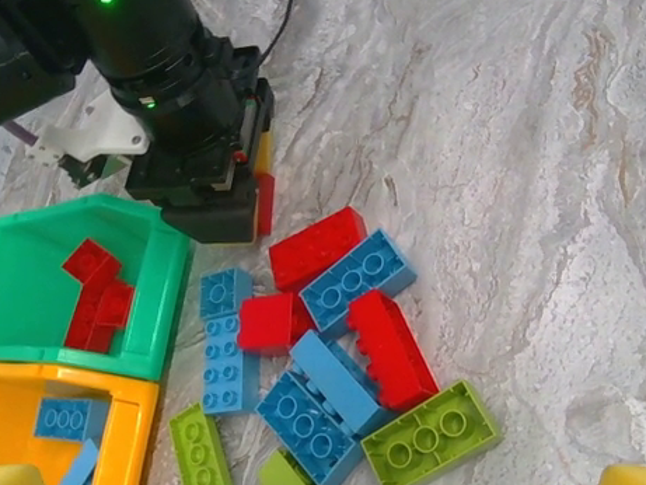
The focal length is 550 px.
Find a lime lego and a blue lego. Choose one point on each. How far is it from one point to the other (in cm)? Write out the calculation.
Lime lego: at (430, 438), depth ≈ 27.8 cm
Blue lego: at (311, 424), depth ≈ 30.7 cm
Gap in the image plane ≈ 6.0 cm
Depth gap = 30.7 - 27.8 = 2.9 cm
Distance = √(gap in the image plane² + depth gap²) = √(6.0² + 2.9²) = 6.7 cm
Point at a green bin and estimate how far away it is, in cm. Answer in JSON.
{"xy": [24, 241], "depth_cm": 45.7}
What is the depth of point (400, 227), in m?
0.341
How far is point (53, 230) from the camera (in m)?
0.440
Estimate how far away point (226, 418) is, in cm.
36.7
